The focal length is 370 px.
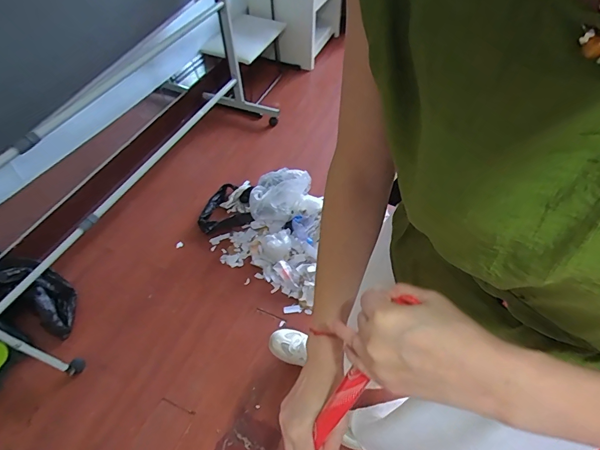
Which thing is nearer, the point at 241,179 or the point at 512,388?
the point at 512,388

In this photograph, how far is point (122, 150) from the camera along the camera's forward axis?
1.622 metres

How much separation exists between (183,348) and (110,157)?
2.879 ft

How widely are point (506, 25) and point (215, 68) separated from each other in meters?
1.931

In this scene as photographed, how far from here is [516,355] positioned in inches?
9.90

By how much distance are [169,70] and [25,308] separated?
3.648ft

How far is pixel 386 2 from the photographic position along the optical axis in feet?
0.794

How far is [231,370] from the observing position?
119.4cm

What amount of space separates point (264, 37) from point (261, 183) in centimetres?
100.0

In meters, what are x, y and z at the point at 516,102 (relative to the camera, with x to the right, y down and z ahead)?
(0.116, -0.066, 0.200)

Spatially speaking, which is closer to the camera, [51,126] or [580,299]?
[580,299]

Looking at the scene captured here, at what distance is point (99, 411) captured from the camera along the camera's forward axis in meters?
1.125

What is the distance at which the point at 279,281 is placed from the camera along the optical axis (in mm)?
1396

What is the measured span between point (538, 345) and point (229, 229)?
1.294m

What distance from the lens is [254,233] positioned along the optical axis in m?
1.541

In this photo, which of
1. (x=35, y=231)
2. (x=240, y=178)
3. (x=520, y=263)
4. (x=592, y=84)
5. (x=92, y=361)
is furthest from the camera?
(x=240, y=178)

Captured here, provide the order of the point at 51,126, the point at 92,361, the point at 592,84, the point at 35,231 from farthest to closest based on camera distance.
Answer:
1. the point at 35,231
2. the point at 92,361
3. the point at 51,126
4. the point at 592,84

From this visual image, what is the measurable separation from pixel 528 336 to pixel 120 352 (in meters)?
1.243

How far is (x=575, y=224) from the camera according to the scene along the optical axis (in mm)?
193

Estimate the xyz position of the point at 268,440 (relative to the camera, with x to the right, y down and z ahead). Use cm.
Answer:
(-9.3, 63.2, 109.5)

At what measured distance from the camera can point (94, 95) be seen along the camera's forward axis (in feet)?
3.718

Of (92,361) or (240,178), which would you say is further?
(240,178)

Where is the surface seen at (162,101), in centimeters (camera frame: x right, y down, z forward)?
(-67.0, -60.2, 183.3)
